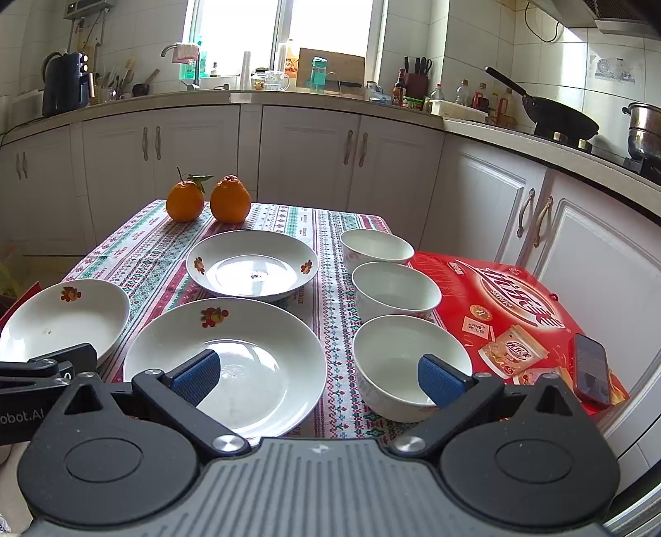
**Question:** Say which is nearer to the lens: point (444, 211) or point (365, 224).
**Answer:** point (365, 224)

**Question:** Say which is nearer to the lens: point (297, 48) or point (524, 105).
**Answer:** point (524, 105)

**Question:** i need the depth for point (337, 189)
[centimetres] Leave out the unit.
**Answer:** 124.5

